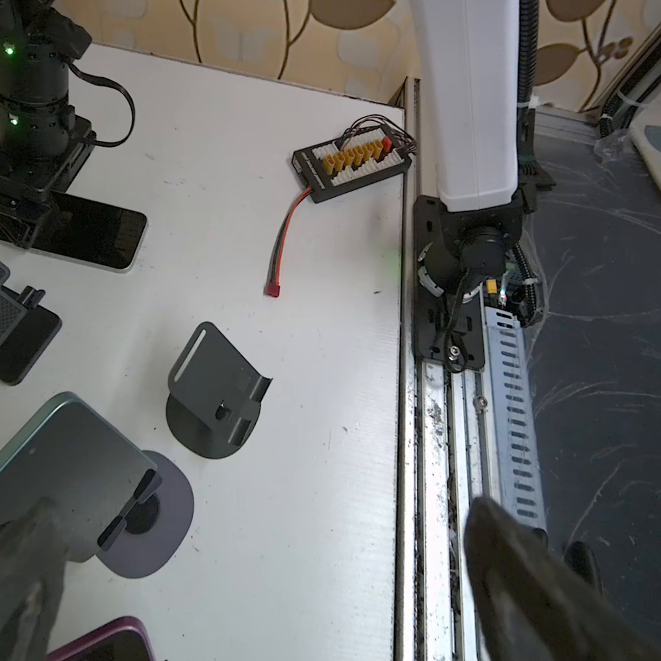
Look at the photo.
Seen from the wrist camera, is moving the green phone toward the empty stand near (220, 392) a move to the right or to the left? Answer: Right.
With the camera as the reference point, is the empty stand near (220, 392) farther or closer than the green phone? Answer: Farther.
